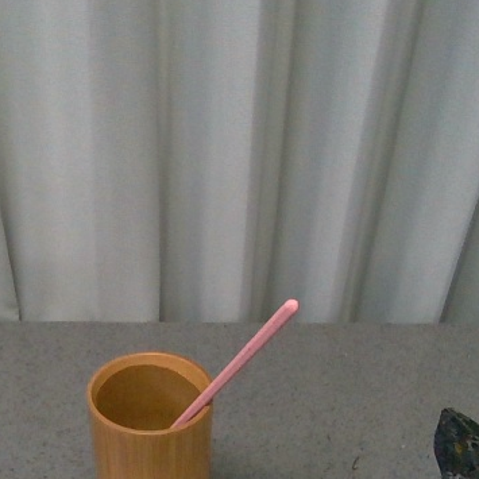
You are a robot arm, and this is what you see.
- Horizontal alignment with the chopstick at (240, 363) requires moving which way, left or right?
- Right.
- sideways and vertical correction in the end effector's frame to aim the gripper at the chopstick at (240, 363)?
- 3.7 centimetres to the right, then 11.1 centimetres down.
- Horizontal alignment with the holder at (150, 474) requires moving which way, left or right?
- Left.
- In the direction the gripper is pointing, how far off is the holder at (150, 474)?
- About 15.7 centimetres.
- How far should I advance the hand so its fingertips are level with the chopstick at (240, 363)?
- About 16.8 centimetres.
